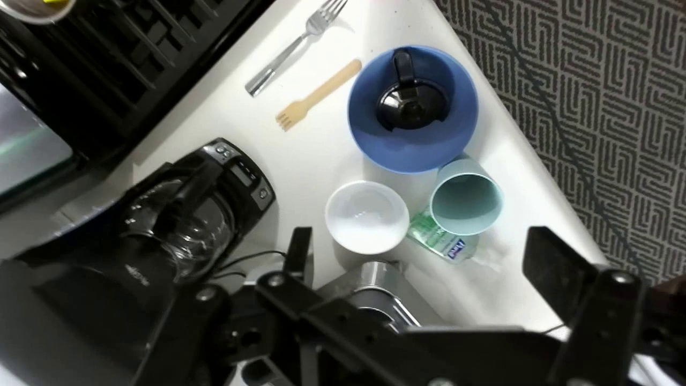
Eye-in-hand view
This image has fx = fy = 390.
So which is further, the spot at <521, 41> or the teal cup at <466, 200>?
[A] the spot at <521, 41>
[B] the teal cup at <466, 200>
[A]
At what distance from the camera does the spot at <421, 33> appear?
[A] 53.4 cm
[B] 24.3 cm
[A]
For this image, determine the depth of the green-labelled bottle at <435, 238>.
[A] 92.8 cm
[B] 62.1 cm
[B]
